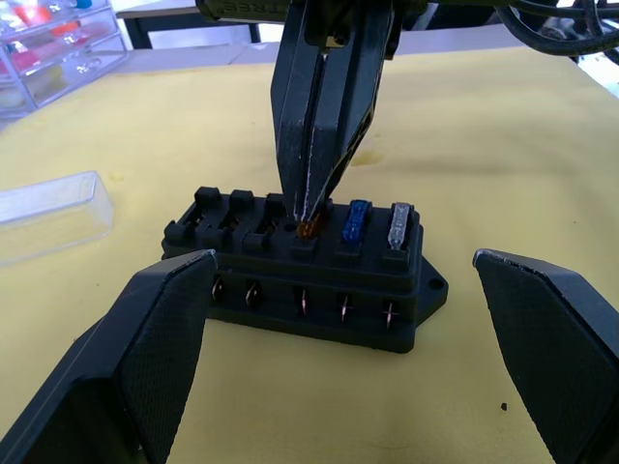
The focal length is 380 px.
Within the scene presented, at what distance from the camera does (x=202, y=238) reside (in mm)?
137

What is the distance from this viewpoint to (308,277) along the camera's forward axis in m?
0.128

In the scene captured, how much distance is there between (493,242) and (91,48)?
24.05 inches

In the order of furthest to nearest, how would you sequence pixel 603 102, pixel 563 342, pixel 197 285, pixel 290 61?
pixel 603 102
pixel 290 61
pixel 197 285
pixel 563 342

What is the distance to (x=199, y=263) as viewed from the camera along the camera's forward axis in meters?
0.090

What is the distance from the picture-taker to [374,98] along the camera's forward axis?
0.371 ft

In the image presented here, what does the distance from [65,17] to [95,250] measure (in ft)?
1.560

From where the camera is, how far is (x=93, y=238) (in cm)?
19.8

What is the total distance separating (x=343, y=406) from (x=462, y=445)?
34mm

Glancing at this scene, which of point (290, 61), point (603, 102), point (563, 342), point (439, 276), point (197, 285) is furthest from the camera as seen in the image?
point (603, 102)

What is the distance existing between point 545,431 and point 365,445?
4.9cm

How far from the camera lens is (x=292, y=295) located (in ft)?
0.437

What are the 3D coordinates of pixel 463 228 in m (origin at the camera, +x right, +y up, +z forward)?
(0.072, 0.001, 0.172)

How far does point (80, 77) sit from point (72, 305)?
0.478 meters

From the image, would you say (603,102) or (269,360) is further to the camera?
(603,102)

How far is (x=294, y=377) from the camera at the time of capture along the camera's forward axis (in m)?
0.126

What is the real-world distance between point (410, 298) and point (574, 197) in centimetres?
12.4

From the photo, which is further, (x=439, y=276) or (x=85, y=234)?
(x=85, y=234)

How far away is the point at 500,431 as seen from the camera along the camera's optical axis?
10.2cm

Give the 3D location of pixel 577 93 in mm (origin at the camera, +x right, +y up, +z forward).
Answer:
(213, 107, 289)

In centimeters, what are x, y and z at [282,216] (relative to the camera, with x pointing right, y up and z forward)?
(-0.9, 0.5, 14.7)

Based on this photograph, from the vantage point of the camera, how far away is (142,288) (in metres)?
0.071

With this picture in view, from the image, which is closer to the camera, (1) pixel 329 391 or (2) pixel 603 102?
(1) pixel 329 391
